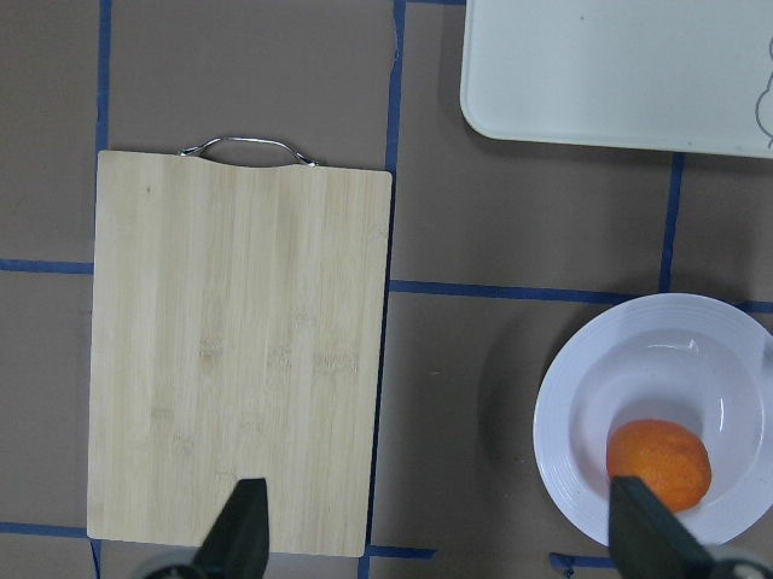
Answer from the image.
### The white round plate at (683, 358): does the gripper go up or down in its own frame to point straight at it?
Down.

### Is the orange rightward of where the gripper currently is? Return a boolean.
True

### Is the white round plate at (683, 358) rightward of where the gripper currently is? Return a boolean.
True

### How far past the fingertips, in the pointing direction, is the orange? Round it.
Approximately 0.26 m.

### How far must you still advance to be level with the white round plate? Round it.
Approximately 0.32 m.

